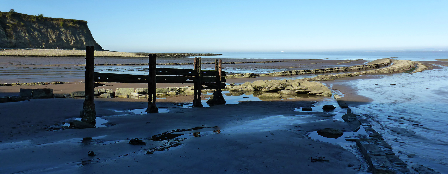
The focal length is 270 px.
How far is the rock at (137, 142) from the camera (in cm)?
543.4
